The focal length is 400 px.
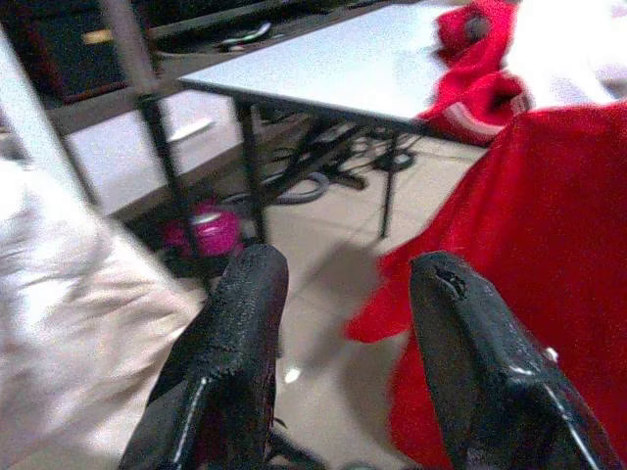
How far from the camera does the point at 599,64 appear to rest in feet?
1.117

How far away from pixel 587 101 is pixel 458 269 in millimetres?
335

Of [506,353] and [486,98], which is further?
[486,98]

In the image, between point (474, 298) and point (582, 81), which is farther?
point (582, 81)

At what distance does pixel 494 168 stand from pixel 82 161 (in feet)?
2.536

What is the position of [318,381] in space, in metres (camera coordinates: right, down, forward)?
(0.005, 0.347, 0.939)

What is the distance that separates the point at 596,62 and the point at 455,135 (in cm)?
13.1

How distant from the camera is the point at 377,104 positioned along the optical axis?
1.425 ft

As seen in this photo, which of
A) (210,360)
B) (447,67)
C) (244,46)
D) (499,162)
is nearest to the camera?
(210,360)

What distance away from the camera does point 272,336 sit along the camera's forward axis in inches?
2.89

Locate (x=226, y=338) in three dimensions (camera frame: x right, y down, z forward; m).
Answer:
(-0.014, 0.017, 0.063)

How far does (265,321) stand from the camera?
0.071 m

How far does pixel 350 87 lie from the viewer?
0.483 meters

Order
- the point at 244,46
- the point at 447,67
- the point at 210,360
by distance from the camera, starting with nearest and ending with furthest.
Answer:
the point at 210,360
the point at 447,67
the point at 244,46

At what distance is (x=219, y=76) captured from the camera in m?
0.550

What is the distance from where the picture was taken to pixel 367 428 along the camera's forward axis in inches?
33.73

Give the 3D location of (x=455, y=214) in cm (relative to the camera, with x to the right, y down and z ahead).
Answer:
(12.1, -1.7, 34.9)

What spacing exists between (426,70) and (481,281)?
0.497 m

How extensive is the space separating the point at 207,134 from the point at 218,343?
0.968 metres

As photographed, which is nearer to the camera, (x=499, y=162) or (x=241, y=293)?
(x=241, y=293)

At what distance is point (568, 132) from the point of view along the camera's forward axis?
0.875 feet

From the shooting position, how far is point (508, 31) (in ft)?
1.336

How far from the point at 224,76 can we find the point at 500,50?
0.349 meters
